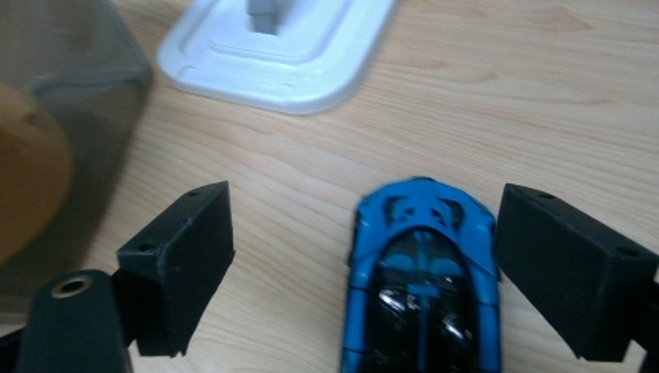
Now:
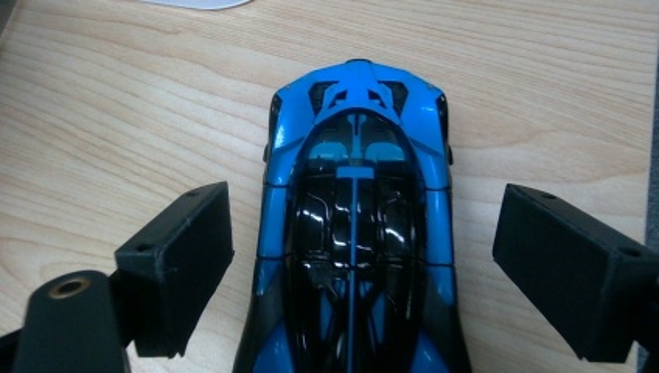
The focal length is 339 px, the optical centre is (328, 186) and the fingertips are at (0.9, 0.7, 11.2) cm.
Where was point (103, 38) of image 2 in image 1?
[210, 134]
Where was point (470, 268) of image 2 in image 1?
out of view
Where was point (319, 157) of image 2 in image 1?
[391, 267]
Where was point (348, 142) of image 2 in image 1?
[415, 255]
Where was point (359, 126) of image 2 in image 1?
[423, 242]
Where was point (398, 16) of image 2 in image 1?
[456, 131]
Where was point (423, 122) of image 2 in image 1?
[476, 240]
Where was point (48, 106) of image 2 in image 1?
[168, 189]
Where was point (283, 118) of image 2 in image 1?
[364, 232]
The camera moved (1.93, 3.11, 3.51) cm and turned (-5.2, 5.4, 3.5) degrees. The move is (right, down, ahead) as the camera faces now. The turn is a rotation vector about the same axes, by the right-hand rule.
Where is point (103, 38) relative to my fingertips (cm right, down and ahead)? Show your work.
Same point in image 1: (210, 134)
Lens distortion: small
With the camera's turn undone = (210, 134) rotated by (5.2, -5.4, -3.5) degrees = (166, 108)
Disparity in y = 108 - 38 = 70 px
Pixels from centre = 108 - 186 = -78 px
Depth = (focal length * move down - pixels from centre * move ahead) / disparity = (339 * 3.11 - (-78) * 3.51) / 70 = (1054.29 - (-273.78)) / 70 = 1328.07 / 70 = 19.0 cm
Right of the camera ≈ -12.8 cm
Down from the camera ≈ -8.4 cm
Offset = (right, down, depth) - fingertips = (-12.8, -8.4, 19.0) - (0.9, 0.7, 11.2) = (-13.7, -9.1, 7.8) cm
Would the fingertips close on that exact spot? no
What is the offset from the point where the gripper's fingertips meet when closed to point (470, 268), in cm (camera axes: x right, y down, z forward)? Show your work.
Same point in image 1: out of view, so can't triangulate
Depth ≈ 12.5 cm
Right of the camera = (x - centre x) * depth / focal length = (470 - 328) * 12.5 / 339 = 5.2 cm
Down from the camera = (y - centre y) * depth / focal length = (268 - 186) * 12.5 / 339 = 3.0 cm
Offset = (right, down, depth) - fingertips = (5.2, 3.0, 12.5) - (0.9, 0.7, 11.2) = (4.3, 2.3, 1.3) cm
Would the fingertips close on that exact spot? no
